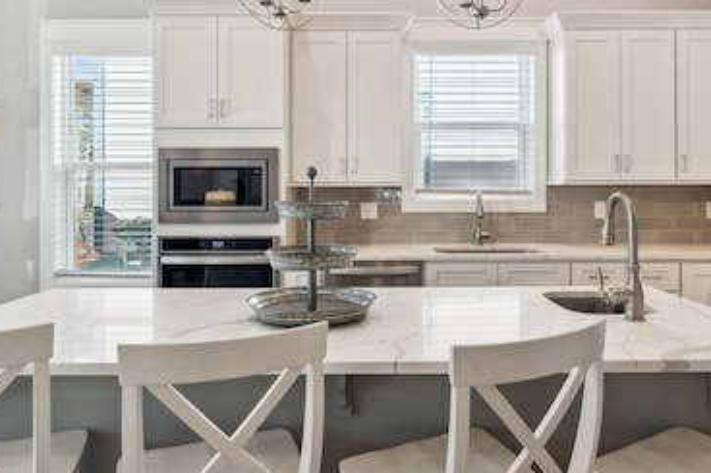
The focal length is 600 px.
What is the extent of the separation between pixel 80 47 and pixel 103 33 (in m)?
0.19

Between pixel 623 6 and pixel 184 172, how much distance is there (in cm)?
320

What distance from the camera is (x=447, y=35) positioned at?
4049mm

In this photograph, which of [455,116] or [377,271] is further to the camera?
[455,116]

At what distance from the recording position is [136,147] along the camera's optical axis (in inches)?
166

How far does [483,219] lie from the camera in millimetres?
4195

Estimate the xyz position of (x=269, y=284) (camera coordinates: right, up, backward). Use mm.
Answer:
(-504, -278, -3602)

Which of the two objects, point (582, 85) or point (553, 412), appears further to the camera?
point (582, 85)

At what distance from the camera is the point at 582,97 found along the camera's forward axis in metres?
3.80

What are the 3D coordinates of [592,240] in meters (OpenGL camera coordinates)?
(1.67, -0.02, -4.18)

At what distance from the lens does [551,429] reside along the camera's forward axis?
1252 mm

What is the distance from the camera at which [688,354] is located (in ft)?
4.88

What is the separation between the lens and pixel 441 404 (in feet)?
5.83

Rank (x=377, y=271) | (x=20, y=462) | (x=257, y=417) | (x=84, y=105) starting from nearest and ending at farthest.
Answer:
(x=257, y=417)
(x=20, y=462)
(x=377, y=271)
(x=84, y=105)

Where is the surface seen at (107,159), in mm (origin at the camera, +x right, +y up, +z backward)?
(-1731, 551, -4224)

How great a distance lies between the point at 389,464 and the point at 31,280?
3.65 m

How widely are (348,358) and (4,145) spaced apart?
12.4 ft

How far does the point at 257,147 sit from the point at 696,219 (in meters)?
3.08

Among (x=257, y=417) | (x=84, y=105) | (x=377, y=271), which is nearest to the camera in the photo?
(x=257, y=417)

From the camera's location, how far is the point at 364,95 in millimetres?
3807

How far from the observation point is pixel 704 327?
5.75ft

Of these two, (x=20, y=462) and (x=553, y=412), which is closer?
(x=553, y=412)

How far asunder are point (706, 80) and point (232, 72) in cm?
301
